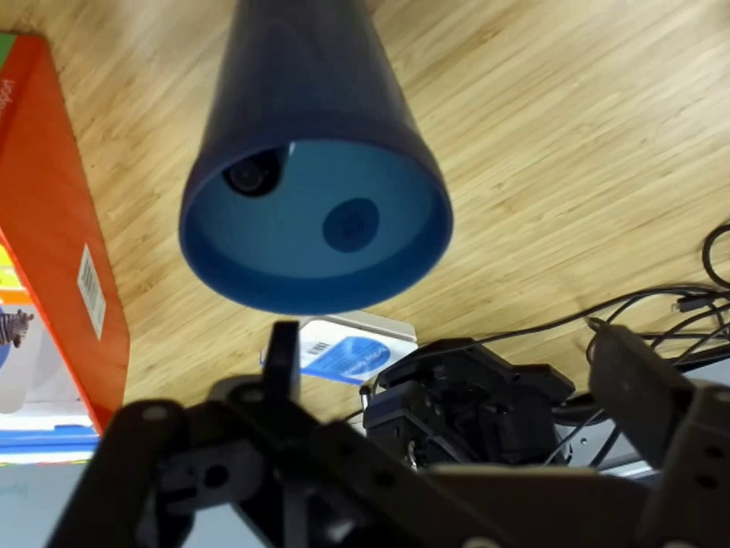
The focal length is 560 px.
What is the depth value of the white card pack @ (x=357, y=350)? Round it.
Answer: 47 cm
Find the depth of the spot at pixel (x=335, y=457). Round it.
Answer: 9 cm
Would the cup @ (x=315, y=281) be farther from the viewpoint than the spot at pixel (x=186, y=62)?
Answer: no
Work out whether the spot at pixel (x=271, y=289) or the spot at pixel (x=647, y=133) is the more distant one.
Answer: the spot at pixel (x=647, y=133)
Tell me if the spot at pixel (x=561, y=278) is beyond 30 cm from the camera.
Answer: yes
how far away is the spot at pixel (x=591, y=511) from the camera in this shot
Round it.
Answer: 9 cm
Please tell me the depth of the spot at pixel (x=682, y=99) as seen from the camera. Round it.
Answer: 31 cm
